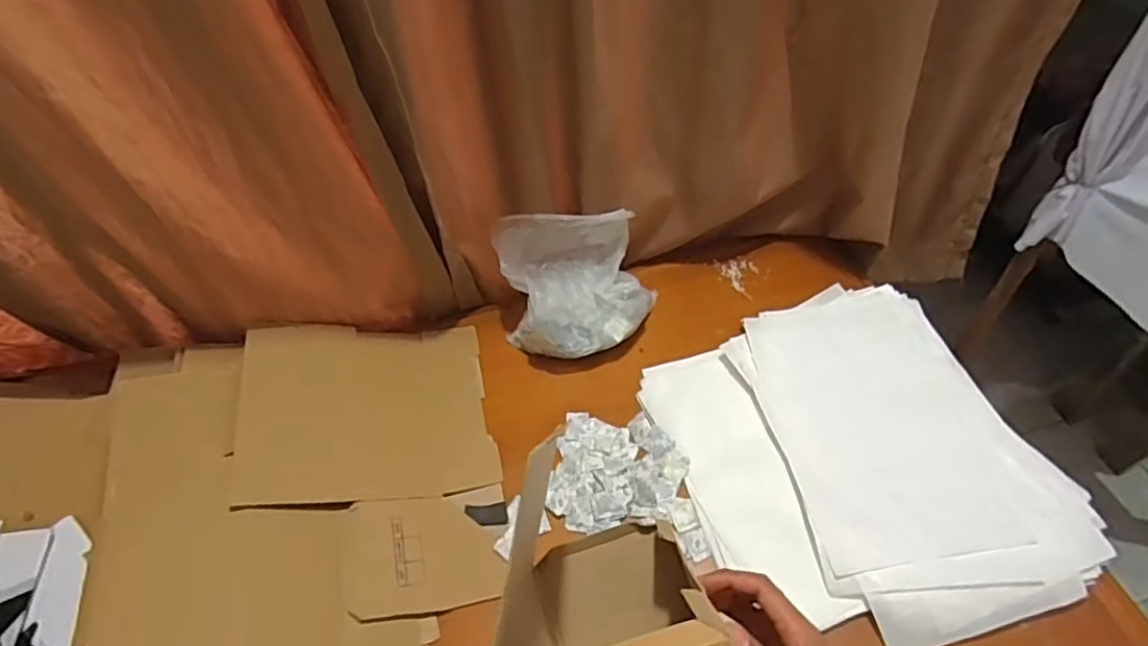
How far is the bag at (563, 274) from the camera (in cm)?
88.7
